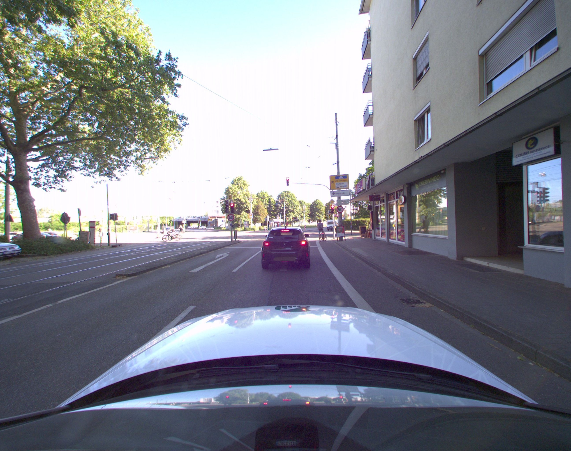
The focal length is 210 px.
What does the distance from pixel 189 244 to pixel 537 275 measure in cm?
1873

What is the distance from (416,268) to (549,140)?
12.5 ft

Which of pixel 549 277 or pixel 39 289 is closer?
pixel 549 277

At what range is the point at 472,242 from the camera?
22.9 feet

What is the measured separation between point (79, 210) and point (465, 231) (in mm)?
23363

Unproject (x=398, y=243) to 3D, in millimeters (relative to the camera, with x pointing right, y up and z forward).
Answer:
(6169, -1047, 12067)

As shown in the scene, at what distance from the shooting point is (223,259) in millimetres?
9620

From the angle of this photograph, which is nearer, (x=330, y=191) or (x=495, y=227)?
(x=495, y=227)

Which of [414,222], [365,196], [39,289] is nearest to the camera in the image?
[39,289]

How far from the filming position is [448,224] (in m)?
7.40

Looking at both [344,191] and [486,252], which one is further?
[344,191]

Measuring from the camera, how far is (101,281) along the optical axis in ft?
19.5

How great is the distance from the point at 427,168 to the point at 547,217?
373 cm

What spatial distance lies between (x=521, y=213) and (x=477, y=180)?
2.44 meters

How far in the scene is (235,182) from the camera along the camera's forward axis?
196ft

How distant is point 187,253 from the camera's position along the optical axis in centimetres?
1069

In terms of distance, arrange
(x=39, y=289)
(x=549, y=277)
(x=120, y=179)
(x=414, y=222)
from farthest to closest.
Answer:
(x=120, y=179) > (x=414, y=222) > (x=39, y=289) > (x=549, y=277)

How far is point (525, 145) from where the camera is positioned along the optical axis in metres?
4.70

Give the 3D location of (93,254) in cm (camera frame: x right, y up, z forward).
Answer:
(-1216, -184, 1324)

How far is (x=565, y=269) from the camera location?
4.00m

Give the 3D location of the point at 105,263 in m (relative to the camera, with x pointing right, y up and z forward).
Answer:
(-7.83, -1.64, 9.10)

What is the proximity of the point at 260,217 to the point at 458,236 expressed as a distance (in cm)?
5790

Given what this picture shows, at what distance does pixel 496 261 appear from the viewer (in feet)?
19.9
